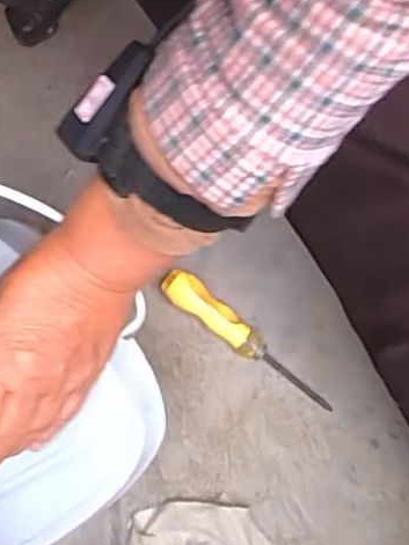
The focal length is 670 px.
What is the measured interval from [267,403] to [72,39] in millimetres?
387

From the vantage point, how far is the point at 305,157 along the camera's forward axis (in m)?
0.30

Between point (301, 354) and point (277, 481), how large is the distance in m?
0.11

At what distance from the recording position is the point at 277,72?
0.27 metres

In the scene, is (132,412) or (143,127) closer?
(143,127)

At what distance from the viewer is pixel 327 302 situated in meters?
0.64

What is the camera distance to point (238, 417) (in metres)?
0.61

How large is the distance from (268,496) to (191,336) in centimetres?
15.0

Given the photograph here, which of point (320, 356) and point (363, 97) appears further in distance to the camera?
point (320, 356)

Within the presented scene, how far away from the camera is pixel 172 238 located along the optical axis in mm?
330

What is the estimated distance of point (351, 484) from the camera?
0.62 meters

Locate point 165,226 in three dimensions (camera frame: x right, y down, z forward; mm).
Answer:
(-20, -23, 324)

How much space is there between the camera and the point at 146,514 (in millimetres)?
588

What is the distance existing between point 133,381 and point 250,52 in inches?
9.60

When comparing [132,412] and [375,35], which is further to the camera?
[132,412]

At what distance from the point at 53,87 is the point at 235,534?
43.3 centimetres

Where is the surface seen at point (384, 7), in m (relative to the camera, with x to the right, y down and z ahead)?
(0.064, -0.096, 0.242)

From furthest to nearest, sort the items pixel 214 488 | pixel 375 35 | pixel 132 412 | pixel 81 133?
pixel 214 488 > pixel 132 412 > pixel 81 133 > pixel 375 35

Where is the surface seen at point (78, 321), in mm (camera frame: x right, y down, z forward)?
(-69, 26, 361)

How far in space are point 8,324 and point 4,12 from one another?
1.364ft

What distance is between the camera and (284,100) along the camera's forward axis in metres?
0.28

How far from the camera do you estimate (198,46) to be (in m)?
0.29

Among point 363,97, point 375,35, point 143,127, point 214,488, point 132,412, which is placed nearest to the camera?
point 375,35
